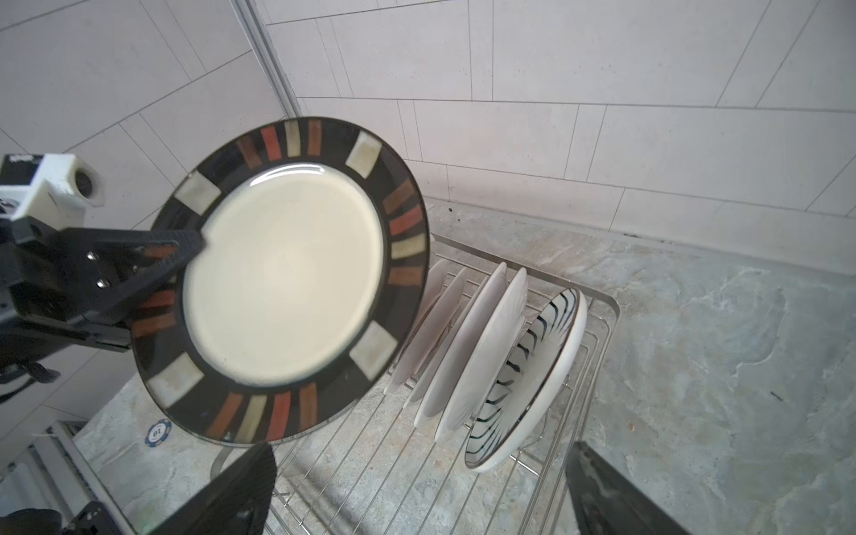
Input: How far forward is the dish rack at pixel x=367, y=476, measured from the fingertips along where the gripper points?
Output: 18.3 cm
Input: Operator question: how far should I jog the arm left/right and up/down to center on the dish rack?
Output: Left 6.4 cm / down 29.5 cm
